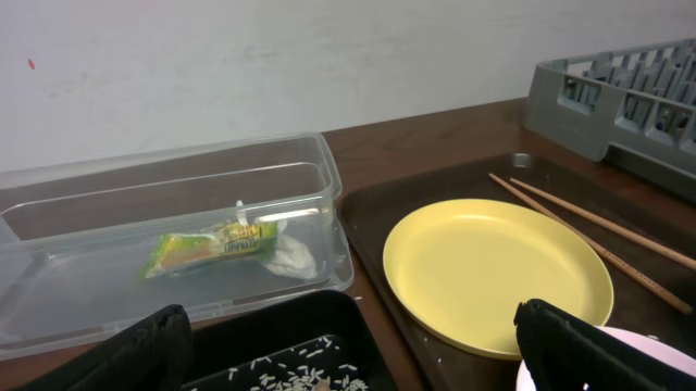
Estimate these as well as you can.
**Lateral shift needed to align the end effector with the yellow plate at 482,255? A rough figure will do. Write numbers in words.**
Right thirteen centimetres

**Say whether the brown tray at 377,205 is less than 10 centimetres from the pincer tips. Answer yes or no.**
No

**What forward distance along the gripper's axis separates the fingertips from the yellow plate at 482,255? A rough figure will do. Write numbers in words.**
Twenty-one centimetres

